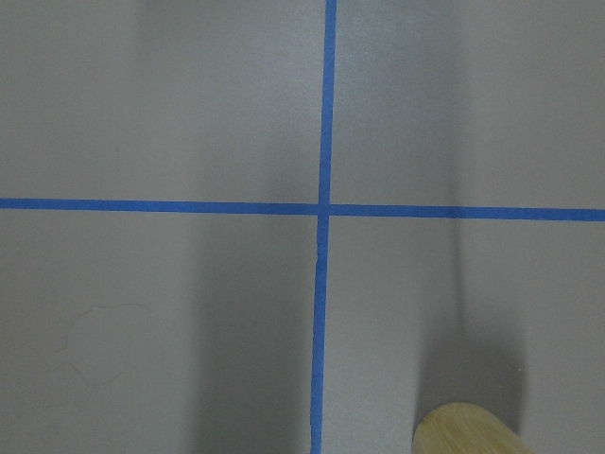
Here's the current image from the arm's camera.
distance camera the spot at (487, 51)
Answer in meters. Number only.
0.387
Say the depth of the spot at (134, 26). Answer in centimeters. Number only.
42.5
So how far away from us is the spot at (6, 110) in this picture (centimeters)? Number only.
42.9
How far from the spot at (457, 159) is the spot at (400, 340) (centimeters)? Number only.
16.3
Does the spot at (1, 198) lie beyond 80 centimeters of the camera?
no
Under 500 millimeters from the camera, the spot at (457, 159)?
yes
